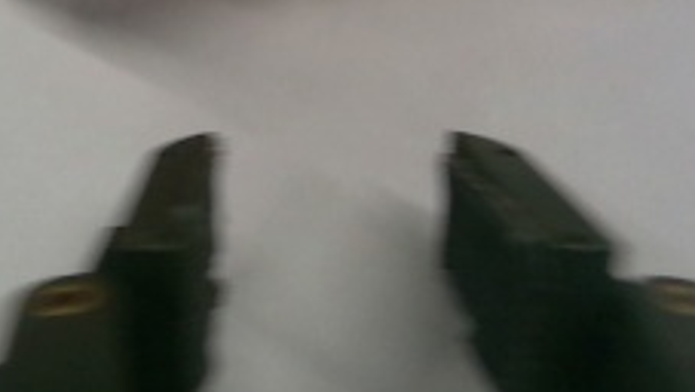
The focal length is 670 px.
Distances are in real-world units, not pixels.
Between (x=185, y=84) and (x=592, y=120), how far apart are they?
8.1 centimetres

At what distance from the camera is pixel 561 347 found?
0.249 feet

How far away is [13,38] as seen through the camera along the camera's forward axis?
13.5 centimetres

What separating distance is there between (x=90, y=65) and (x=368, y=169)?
62 millimetres

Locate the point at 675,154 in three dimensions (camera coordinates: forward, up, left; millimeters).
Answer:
(134, 8, -62)

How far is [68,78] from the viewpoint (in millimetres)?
132

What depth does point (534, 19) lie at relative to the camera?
5.64 inches

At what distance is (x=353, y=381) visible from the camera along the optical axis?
0.369ft

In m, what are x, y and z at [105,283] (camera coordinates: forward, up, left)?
(0.068, -0.009, 0.026)

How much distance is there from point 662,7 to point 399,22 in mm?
57

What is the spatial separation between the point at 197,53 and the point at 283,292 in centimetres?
5.4

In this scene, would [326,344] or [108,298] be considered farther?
[326,344]

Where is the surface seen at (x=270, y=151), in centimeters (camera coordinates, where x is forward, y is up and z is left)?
(12.7, 0.9, 1.5)

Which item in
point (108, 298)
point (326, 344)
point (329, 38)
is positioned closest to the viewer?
point (108, 298)

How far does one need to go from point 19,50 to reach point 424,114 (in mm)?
86

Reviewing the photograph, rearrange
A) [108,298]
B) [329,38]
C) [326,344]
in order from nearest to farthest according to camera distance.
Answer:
[108,298], [326,344], [329,38]

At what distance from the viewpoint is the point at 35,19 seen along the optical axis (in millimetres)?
138

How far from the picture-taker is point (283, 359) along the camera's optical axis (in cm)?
11.3

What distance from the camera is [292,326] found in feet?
0.38

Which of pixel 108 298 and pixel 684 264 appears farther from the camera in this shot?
pixel 684 264

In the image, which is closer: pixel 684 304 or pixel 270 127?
pixel 684 304

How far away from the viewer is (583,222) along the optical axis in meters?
0.08

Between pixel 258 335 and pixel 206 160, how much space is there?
0.121 ft
